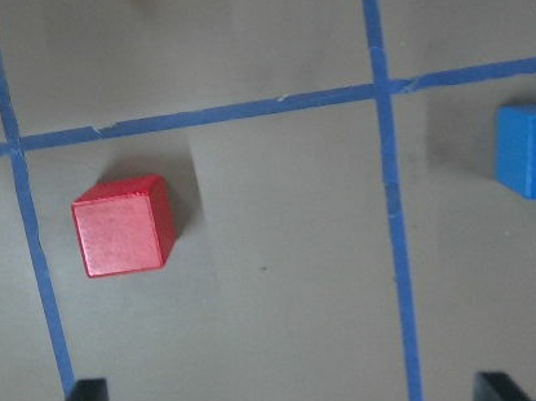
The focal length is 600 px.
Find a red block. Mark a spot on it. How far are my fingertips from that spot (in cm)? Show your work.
Where the fingertips would meet: pixel (287, 387), depth ≈ 16.0 cm
Red block: pixel (124, 222), depth ≈ 35.9 cm
Ahead = object depth − fingertip depth = 35.9 − 16.0 = 19.9 cm
Right of the fingertips ≈ -8.2 cm
Down from the fingertips ≈ -2.7 cm
Straight-line distance = √(ahead² + right² + down²) = √(19.9² + (-8.2)² + (-2.7)²) = 21.7 cm
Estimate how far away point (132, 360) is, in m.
0.430
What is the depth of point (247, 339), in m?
0.424
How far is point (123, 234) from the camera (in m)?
0.360
